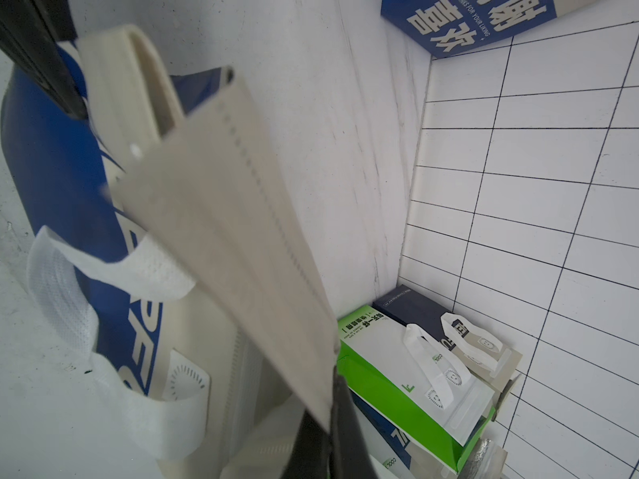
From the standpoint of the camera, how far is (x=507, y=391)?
0.46 metres

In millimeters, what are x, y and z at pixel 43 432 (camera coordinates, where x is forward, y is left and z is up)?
(284, 281, -184)

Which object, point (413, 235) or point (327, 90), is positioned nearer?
point (327, 90)

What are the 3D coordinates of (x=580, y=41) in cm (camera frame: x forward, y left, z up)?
(40.1, -40.9, 28.9)

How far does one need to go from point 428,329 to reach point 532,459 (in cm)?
33.9

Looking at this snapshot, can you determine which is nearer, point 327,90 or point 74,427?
point 74,427

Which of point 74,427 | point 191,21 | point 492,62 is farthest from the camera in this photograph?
point 492,62

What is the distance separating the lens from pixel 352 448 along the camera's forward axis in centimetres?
6.3

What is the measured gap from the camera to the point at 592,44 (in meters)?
0.39

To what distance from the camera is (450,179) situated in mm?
583

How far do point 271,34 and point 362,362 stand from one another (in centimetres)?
48.1

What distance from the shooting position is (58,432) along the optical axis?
0.29 m

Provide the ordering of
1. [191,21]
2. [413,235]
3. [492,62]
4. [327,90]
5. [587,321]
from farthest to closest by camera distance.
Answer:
[413,235] → [492,62] → [587,321] → [327,90] → [191,21]

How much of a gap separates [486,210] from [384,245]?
0.714ft

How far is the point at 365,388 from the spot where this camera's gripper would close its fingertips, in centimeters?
44.3

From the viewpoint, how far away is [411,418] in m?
0.41

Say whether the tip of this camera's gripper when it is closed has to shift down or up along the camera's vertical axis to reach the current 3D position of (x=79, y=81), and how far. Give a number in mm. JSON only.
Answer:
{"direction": "up", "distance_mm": 110}

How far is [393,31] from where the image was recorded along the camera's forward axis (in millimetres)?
460

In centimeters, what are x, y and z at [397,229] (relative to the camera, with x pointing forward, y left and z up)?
(63.0, -18.7, 2.3)

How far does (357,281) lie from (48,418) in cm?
47.1

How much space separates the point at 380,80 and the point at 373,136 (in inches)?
3.47

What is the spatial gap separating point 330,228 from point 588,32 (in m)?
0.49

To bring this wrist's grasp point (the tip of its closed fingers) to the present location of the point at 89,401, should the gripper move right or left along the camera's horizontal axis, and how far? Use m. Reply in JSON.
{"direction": "left", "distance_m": 0.256}

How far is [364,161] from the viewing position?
0.50m

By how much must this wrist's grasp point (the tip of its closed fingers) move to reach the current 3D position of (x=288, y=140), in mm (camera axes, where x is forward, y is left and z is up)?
(289, 48, 183)

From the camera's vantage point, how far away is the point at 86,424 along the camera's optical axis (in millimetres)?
307

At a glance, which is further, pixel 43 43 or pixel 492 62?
pixel 492 62
